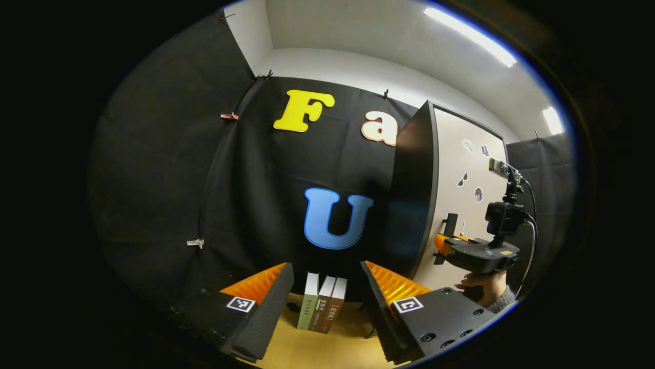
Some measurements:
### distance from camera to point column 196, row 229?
Roughly 549 mm.

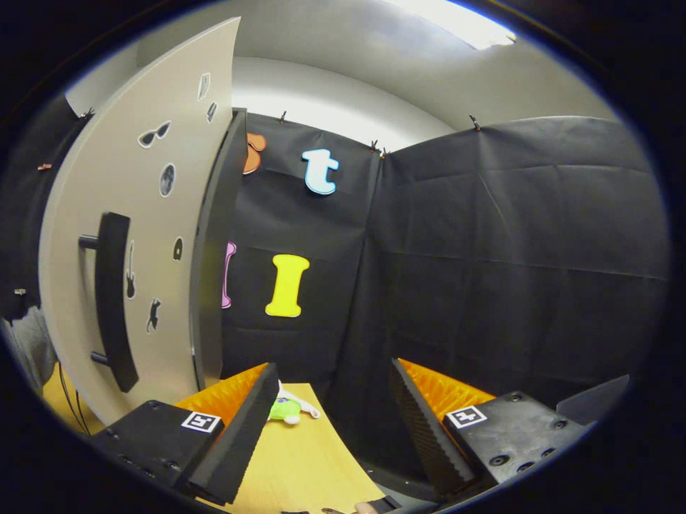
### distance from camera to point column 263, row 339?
Roughly 927 mm.

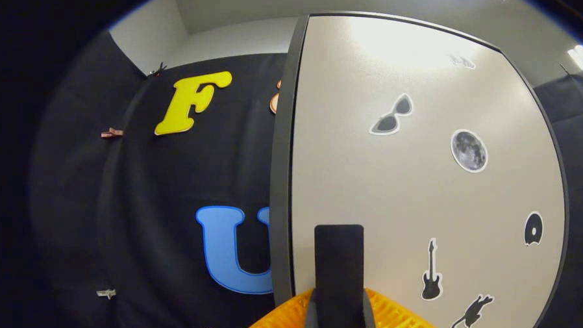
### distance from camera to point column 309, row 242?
Roughly 144 mm.

